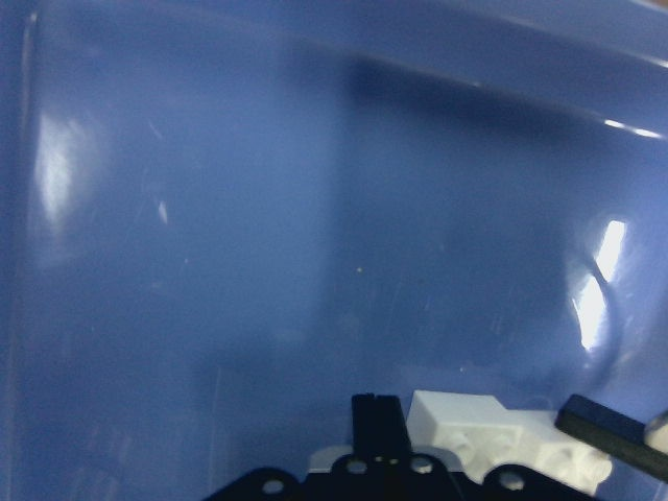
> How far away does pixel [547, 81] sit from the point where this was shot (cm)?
15.8
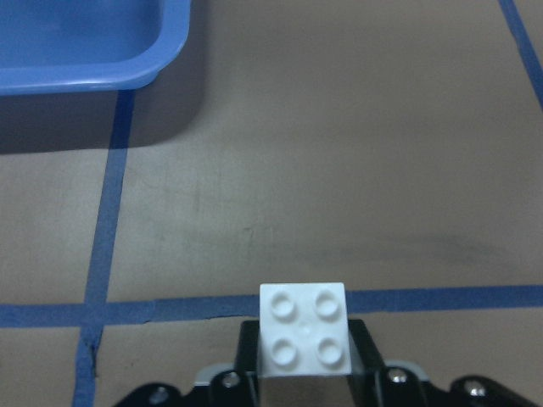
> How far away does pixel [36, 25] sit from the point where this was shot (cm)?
24.7
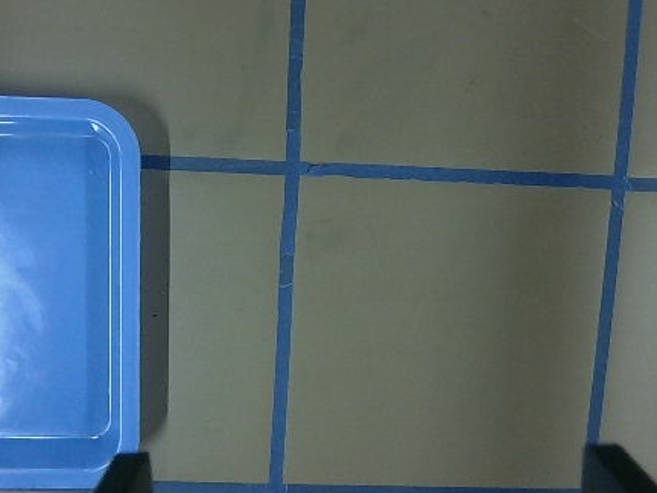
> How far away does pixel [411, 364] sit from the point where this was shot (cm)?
52.9
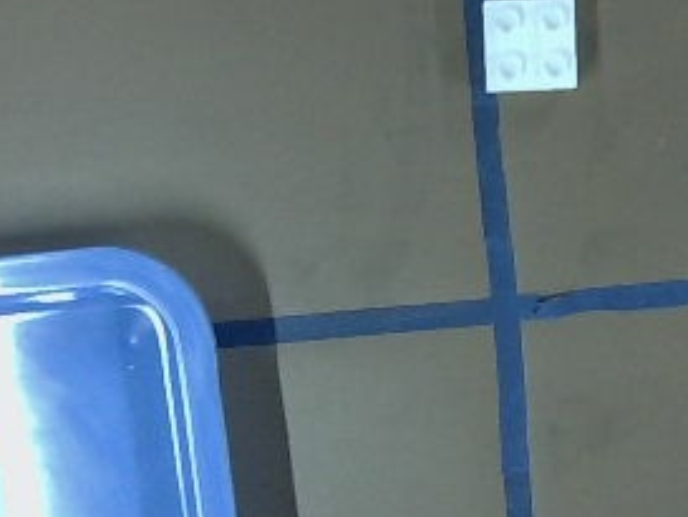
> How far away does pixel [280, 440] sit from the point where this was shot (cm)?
44.9
